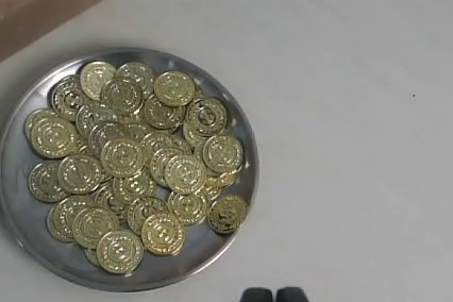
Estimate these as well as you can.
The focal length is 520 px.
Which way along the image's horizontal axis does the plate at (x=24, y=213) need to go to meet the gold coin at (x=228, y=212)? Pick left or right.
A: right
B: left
A: right
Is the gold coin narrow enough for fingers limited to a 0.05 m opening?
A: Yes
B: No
A: Yes
